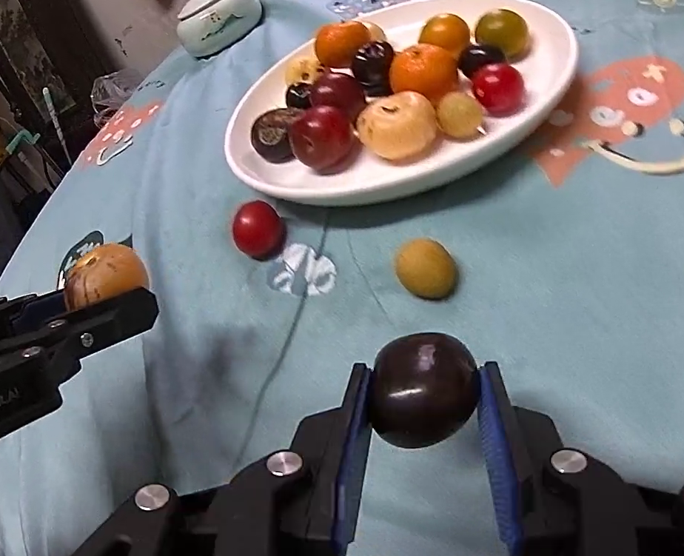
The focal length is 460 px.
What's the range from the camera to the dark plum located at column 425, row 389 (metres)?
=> 0.11
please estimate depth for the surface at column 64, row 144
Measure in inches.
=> 62
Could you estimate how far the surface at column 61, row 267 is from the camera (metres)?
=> 0.40
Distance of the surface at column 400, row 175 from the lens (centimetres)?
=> 21
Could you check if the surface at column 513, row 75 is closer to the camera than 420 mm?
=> yes
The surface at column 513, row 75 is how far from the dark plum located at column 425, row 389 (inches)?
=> 8
